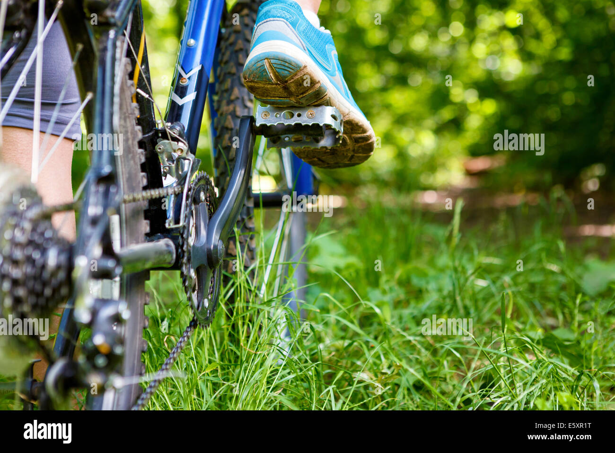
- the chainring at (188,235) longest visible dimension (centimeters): 15.8
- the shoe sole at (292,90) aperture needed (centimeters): 8.6
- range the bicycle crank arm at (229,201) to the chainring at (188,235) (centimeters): 9.1
